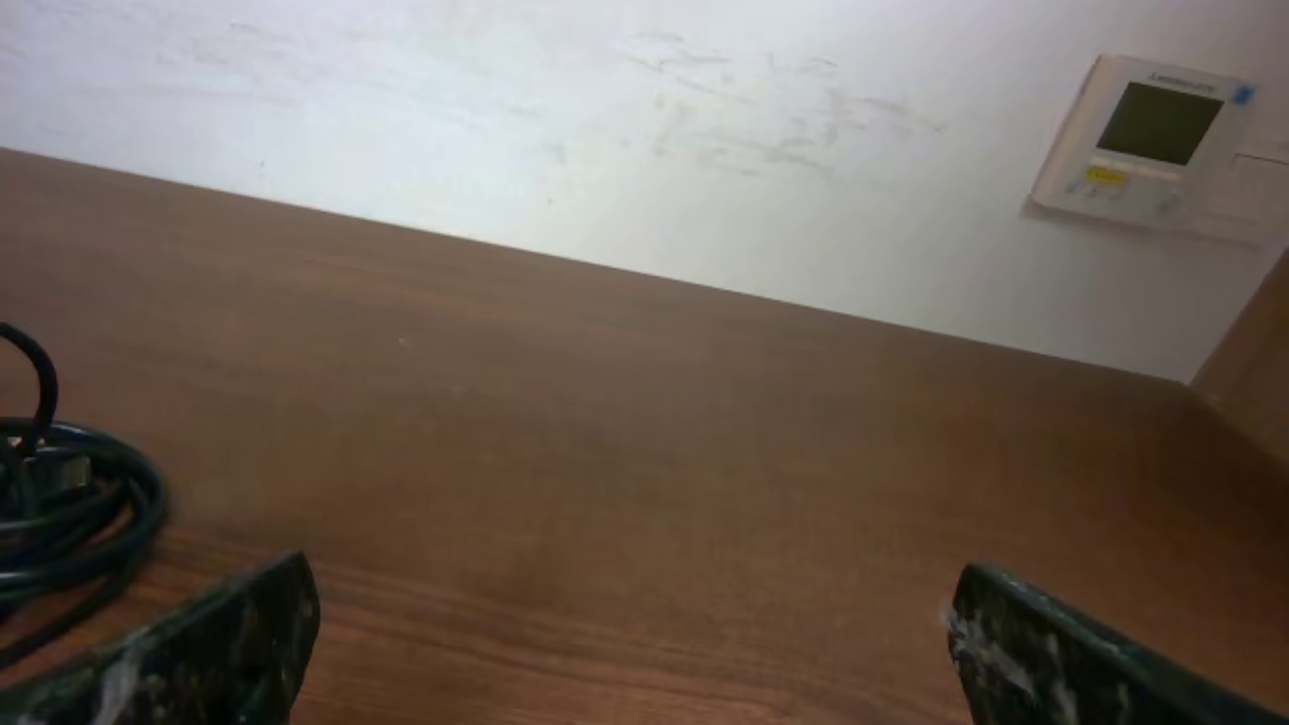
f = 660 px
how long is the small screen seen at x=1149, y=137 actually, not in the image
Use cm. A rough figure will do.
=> Roughly 8 cm.
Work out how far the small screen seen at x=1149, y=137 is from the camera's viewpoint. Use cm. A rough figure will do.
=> Somewhere near 55 cm.
